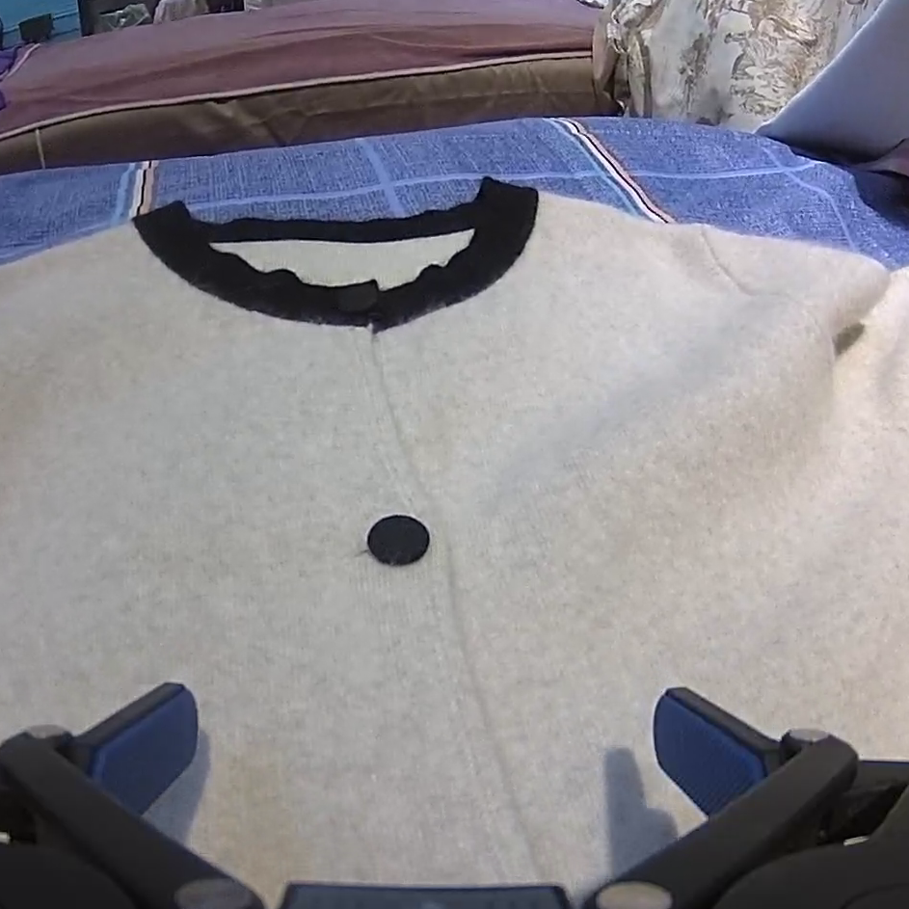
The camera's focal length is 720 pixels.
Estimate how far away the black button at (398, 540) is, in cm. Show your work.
Physical size ≈ 1.9 cm
Endpoints: (365, 540), (430, 540)
Apparent size = 430 − 365 = 65 px
Distance = focal length × physical size ÷ apparent size = 720 × 1.9 ÷ 65 = 21.0 cm
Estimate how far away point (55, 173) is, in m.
0.425
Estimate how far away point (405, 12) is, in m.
0.979
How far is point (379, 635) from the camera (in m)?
0.192
